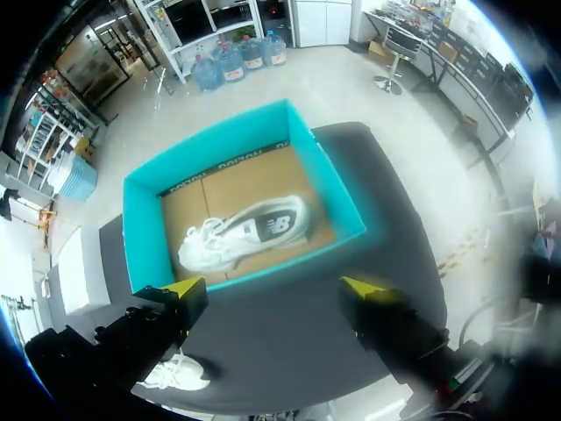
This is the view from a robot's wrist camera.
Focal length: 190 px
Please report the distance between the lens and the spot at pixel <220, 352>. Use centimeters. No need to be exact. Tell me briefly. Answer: The depth of the spot at pixel <220, 352> is 34cm.
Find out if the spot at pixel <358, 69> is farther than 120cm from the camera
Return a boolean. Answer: true
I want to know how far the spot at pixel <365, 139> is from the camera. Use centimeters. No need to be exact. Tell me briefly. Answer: From the lens, the spot at pixel <365, 139> is about 44cm away.
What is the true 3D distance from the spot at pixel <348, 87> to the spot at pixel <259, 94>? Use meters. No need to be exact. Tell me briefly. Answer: Between the spot at pixel <348, 87> and the spot at pixel <259, 94>, the distance is 0.94m.
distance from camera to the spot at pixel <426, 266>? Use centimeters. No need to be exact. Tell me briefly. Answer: From the lens, the spot at pixel <426, 266> is about 33cm away.
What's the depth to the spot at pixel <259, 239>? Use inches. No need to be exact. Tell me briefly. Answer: The distance between the lens and the spot at pixel <259, 239> is 12in.
